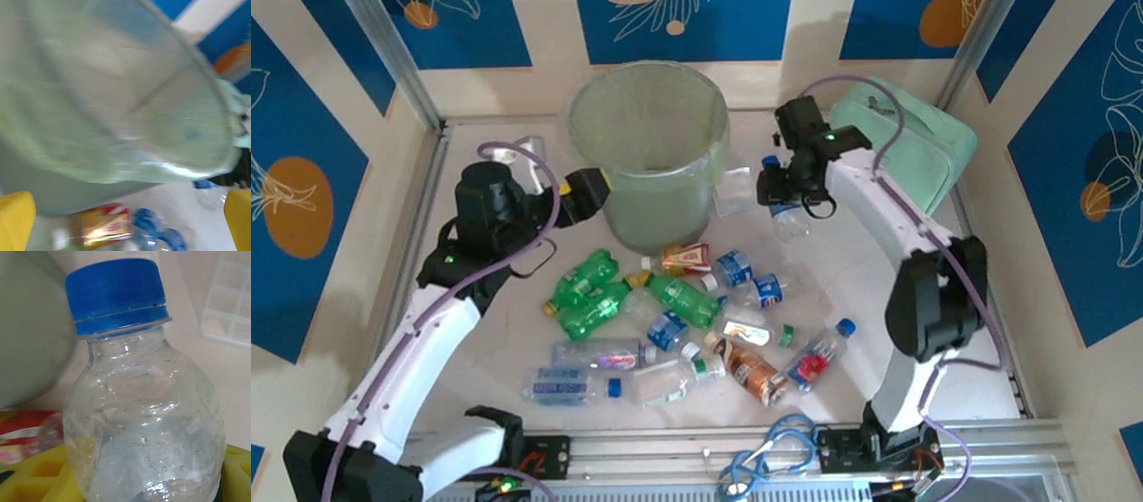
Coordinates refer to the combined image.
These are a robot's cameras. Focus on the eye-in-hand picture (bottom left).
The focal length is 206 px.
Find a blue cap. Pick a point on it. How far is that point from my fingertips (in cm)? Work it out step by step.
Where the fingertips would meet: at (157, 449), depth ≈ 9.4 cm
Blue cap: at (116, 295), depth ≈ 6.2 cm
Forward = object depth - fingertip depth = 6.2 - 9.4 = -3.2 cm
Right of the fingertips ≈ -1.3 cm
Down from the fingertips ≈ -5.8 cm
Distance = √(forward² + right² + down²) = √((-3.2)² + (-1.3)² + (-5.8)²) = 6.8 cm
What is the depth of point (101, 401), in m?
0.069
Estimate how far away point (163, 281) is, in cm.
23.5
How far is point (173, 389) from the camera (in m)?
0.071
